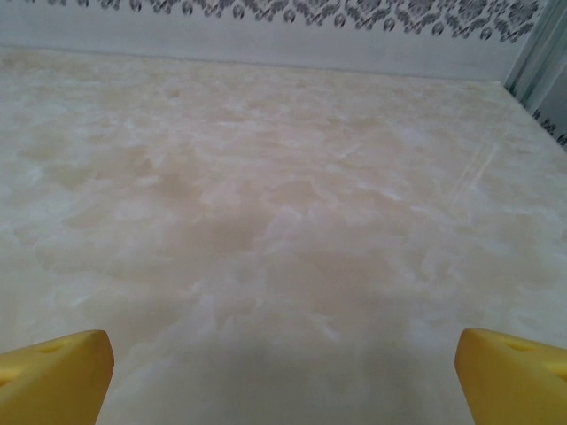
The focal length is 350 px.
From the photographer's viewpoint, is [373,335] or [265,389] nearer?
[265,389]

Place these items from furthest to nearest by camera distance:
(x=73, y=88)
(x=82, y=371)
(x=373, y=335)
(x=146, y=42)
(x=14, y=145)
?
(x=146, y=42)
(x=73, y=88)
(x=14, y=145)
(x=373, y=335)
(x=82, y=371)

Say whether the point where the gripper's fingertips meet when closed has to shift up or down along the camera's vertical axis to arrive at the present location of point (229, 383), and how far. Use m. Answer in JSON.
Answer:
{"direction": "down", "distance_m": 0.040}

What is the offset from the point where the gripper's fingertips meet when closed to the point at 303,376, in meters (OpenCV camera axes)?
(0.009, 0.039, 0.068)

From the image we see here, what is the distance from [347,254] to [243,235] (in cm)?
6.6

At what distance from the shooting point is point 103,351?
0.293ft

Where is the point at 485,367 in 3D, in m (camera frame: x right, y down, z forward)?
(0.048, 0.036, 0.083)

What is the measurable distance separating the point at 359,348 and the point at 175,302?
0.319 ft

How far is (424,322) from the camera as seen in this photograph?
0.608 feet

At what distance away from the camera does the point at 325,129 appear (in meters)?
0.31

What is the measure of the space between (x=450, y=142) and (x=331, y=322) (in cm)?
22.2

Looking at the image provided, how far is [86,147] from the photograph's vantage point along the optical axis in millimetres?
270

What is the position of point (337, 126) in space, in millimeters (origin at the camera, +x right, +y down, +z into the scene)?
(49, -83, 321)

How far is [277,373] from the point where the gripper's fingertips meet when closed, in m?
0.08

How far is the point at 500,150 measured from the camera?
1.027 feet

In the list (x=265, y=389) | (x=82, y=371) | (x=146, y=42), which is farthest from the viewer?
(x=146, y=42)

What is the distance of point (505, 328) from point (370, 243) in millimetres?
86

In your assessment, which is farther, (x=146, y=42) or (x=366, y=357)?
(x=146, y=42)

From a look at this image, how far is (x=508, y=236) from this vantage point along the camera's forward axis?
0.23m

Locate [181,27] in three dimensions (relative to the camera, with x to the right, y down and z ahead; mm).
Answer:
(-124, -228, 416)

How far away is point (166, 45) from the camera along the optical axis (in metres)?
0.43

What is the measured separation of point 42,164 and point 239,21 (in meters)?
0.28

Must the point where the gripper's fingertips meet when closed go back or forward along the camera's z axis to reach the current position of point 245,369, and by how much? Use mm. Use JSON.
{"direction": "forward", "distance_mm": 68}

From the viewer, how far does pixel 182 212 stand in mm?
230

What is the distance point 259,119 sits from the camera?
0.32m

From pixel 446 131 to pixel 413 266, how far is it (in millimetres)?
178

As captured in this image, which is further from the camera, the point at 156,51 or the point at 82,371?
the point at 156,51
